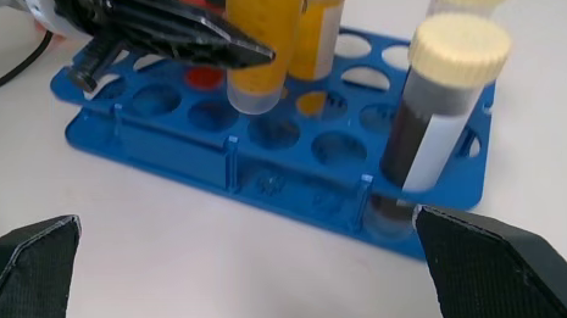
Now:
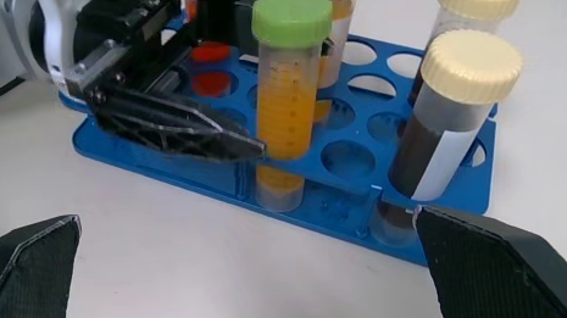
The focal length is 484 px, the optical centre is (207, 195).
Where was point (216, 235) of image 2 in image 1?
[207, 228]
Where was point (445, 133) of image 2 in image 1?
[433, 118]
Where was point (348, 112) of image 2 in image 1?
[342, 106]
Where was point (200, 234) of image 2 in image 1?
[191, 227]
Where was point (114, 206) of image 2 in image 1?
[104, 200]
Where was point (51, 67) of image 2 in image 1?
moved
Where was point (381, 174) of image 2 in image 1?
[372, 165]
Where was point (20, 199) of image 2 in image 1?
[10, 193]
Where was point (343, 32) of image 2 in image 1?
[334, 22]
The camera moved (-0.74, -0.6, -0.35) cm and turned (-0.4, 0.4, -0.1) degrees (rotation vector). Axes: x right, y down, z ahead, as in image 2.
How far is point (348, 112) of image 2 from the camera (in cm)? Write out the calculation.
Same point in image 1: (342, 106)
Lens distortion: small
With the camera's turn undone = (342, 106) rotated by (0.4, -0.4, 0.1) degrees = (339, 103)
Parallax in x = 339 - 348 = -9 px, too small to triangulate
Estimated depth ~ 28.0 cm
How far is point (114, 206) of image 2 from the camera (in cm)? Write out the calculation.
Same point in image 1: (104, 200)
Lens distortion: small
With the camera's turn undone = (104, 200) rotated by (0.4, -0.4, 0.1) degrees = (100, 196)
Parallax in x = 100 - 114 = -14 px
Pixels from centre = 100 - 207 = -107 px
Depth = (focal length * move right - pixels from centre * move ahead) / parallax = (484 * (-0.74) - (-107) * (-0.35)) / (-14) = (-358.16 - 37.45) / (-14) = -395.61 / (-14) = 28.3 cm
